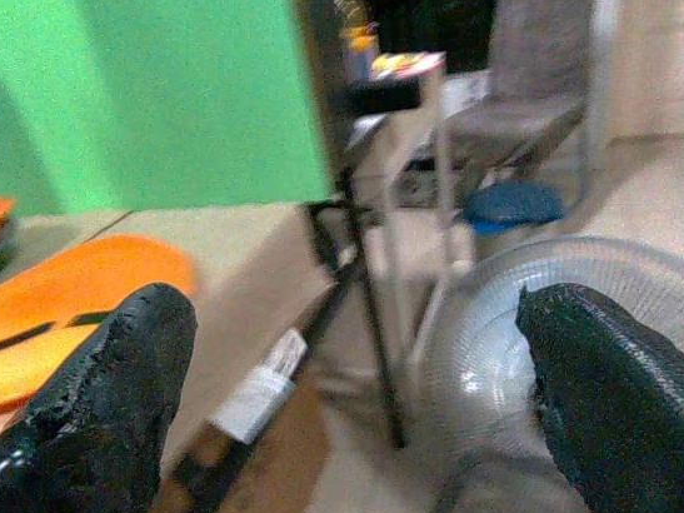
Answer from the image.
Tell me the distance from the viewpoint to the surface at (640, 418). 0.069 metres
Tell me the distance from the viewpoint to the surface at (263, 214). 0.520 metres
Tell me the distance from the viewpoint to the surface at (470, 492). 0.899 metres
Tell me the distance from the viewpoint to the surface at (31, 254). 0.545 metres
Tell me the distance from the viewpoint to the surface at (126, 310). 0.081 metres
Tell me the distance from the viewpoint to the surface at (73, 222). 0.618 metres
